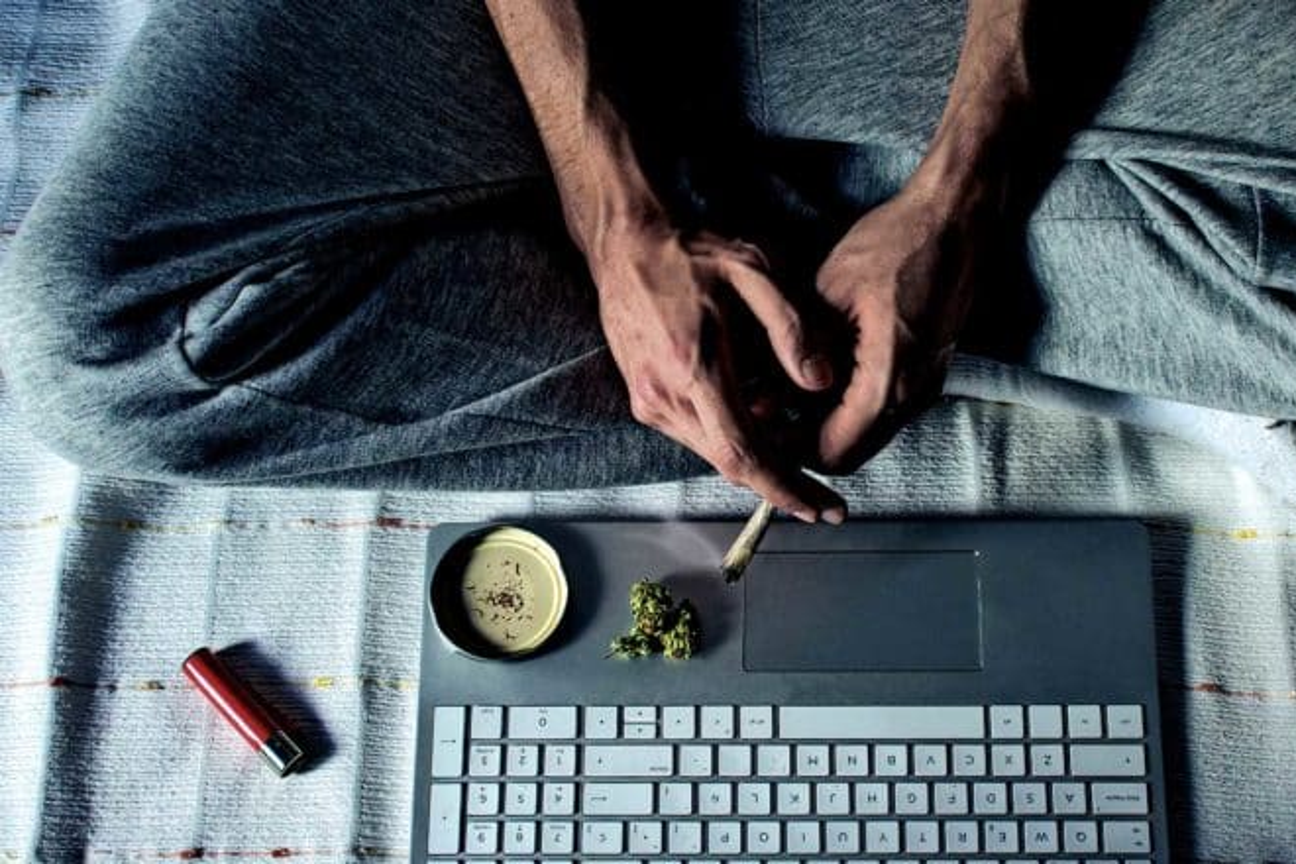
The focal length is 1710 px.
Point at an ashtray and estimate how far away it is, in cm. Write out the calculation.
Location: (499, 594)
Endpoints: (436, 627), (560, 560)
Size in pixels = √((560 − 436)² + (627 − 560)²) = 141 px
True size ≈ 6.8 cm
Depth = focal length × true size ÷ size in pixels = 1710 × 6.8 ÷ 141 = 82.5 cm
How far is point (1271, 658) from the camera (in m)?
0.86
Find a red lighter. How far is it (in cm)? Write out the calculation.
Location: (242, 711)
Endpoints: (191, 654), (295, 766)
Size in pixels = √((295 − 191)² + (766 − 654)²) = 153 px
True size ≈ 7.6 cm
Depth = focal length × true size ÷ size in pixels = 1710 × 7.6 ÷ 153 = 84.9 cm
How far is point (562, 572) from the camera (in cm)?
83.2
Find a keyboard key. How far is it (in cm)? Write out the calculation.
Location: (880, 723)
Endpoints: (778, 723), (982, 723)
Size in pixels = 982 − 778 = 204 px
True size ≈ 9.8 cm
Depth = focal length × true size ÷ size in pixels = 1710 × 9.8 ÷ 204 = 82.1 cm
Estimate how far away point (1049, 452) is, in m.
0.89
